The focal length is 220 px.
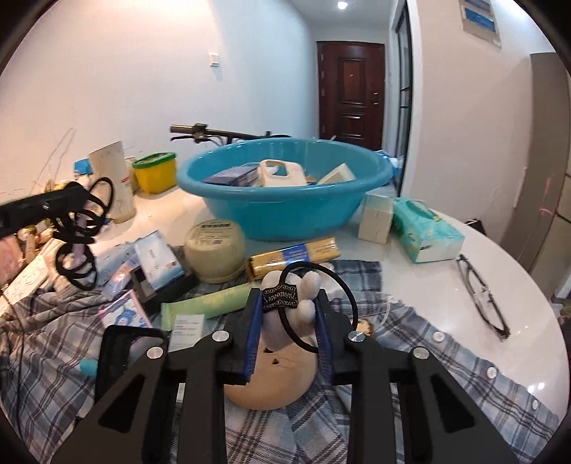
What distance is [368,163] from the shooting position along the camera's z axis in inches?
13.62

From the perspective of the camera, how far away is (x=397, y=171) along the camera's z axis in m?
2.26

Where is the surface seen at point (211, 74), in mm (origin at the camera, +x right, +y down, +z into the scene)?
(-451, -1017, 1025)

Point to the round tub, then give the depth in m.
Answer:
(216, 250), 0.210 m

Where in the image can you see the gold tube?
(294, 257)

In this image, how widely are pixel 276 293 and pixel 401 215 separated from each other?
0.809ft

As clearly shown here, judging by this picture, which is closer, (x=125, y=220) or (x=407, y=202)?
(x=407, y=202)

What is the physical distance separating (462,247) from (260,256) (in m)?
0.32

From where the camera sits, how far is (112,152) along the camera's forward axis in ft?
1.00

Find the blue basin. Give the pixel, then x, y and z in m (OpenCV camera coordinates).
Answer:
(285, 213), at (0.002, -0.027, 0.243)

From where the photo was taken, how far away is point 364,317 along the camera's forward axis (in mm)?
189

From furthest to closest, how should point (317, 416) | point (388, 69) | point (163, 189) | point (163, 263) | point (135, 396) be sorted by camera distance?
point (388, 69) → point (163, 189) → point (163, 263) → point (317, 416) → point (135, 396)

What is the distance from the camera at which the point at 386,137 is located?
10.209 feet

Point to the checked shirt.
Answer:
(460,363)

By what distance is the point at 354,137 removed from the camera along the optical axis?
3549mm

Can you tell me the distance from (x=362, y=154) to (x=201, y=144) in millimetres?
1090

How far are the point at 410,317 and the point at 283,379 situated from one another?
134mm

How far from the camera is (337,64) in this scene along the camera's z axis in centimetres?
285.7

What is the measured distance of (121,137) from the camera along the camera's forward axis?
2.183ft

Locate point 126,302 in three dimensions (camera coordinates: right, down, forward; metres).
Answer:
(-0.165, 0.066, 0.179)

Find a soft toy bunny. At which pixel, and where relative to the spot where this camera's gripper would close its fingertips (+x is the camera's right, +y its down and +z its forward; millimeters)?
(278, 330), offset (-4, 11, -23)

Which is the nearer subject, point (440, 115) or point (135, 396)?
point (135, 396)
